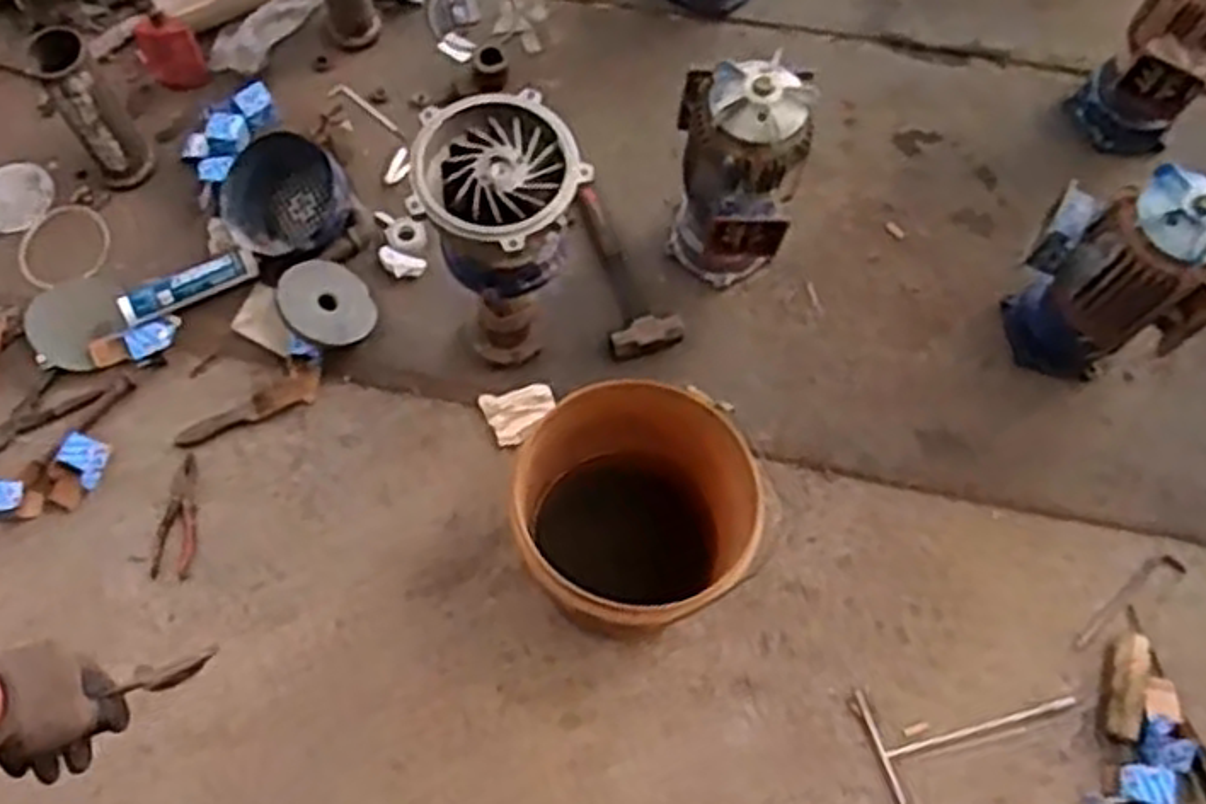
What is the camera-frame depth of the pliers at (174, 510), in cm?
163.9
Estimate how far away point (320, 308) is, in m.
1.71
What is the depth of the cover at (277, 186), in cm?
174.9
